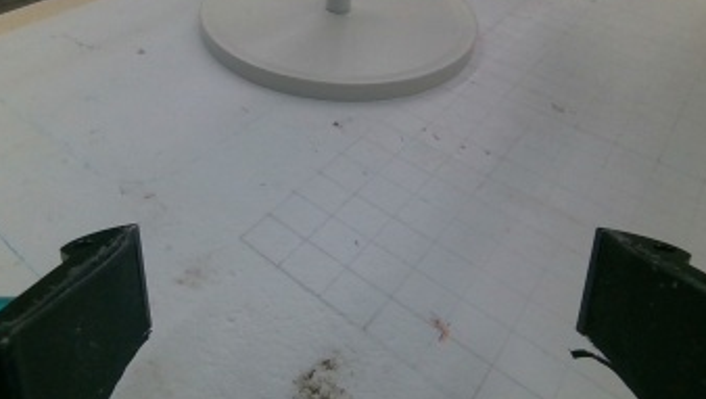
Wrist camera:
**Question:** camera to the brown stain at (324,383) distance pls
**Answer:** Roughly 166 mm.

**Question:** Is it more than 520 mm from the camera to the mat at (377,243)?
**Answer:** No

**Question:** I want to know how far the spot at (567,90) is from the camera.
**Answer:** Estimated at 324 mm.

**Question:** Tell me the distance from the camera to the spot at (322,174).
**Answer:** It's about 244 mm away.

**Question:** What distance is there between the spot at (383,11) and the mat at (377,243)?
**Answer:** About 219 mm, straight-line.

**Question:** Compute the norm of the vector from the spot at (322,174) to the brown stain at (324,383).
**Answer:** About 113 mm.

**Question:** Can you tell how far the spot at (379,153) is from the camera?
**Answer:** That's 260 mm.

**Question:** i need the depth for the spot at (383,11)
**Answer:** Around 358 mm.

